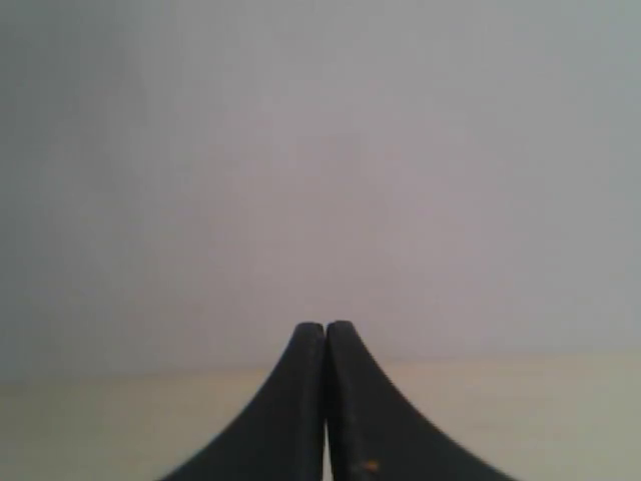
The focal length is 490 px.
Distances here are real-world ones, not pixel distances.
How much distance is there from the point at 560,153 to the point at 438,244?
0.17 metres

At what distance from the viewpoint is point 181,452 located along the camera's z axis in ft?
2.15

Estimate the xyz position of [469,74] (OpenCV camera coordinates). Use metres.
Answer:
(0.165, -0.161, 0.544)

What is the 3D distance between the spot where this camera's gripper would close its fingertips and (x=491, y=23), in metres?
0.50

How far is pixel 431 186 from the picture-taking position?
60.5cm

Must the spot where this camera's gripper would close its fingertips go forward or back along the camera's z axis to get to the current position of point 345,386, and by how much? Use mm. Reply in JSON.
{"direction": "back", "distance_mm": 33}

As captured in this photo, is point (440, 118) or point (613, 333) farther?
point (613, 333)

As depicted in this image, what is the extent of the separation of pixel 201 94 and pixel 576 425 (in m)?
0.58

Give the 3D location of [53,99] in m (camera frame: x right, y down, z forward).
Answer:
(-0.362, -0.166, 0.682)

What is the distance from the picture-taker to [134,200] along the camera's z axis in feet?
2.35

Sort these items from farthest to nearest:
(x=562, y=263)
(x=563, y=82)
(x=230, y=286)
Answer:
1. (x=230, y=286)
2. (x=562, y=263)
3. (x=563, y=82)

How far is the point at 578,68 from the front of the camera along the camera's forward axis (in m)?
0.52

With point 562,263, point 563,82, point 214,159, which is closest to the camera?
point 563,82

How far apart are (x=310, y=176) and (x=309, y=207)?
0.144 feet

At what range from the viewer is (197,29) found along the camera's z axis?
0.60m

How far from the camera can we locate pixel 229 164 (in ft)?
2.16

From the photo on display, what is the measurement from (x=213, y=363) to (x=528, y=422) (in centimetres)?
47.9

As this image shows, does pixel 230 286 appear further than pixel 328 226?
Yes

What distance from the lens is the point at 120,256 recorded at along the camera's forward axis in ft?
2.50

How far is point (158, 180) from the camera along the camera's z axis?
2.280 feet

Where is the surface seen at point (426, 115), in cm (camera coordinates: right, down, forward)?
(12.4, -12.2, 57.2)

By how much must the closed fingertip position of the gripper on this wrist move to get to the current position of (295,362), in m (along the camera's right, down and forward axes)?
(-0.006, -0.006, -0.025)

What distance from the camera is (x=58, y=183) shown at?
0.73 metres

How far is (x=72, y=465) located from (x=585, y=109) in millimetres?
782

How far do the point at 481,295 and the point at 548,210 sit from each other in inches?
5.47

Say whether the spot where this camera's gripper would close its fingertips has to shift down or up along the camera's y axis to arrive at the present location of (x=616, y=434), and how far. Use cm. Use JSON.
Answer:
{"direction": "down", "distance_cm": 18.8}

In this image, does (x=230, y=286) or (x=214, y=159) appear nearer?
(x=214, y=159)
